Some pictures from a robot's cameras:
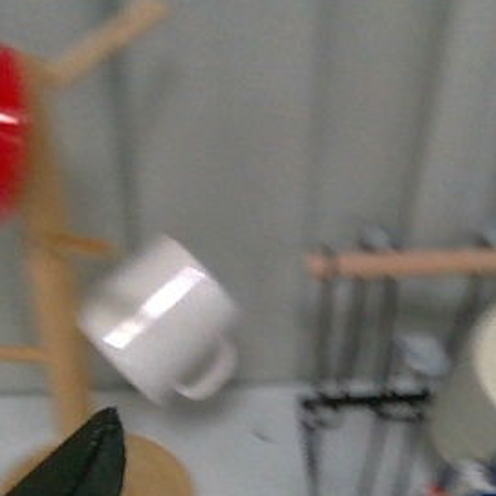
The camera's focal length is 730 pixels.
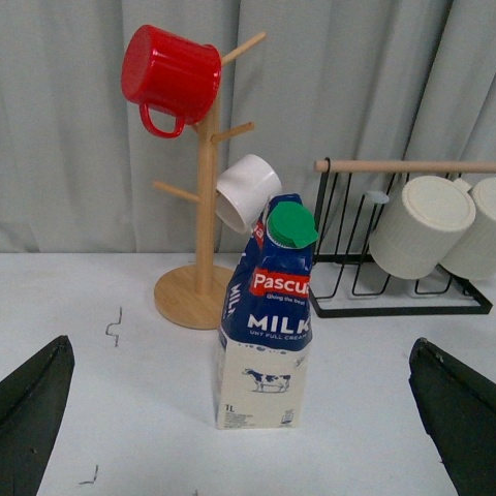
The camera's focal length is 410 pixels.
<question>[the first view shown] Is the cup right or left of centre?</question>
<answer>left</answer>
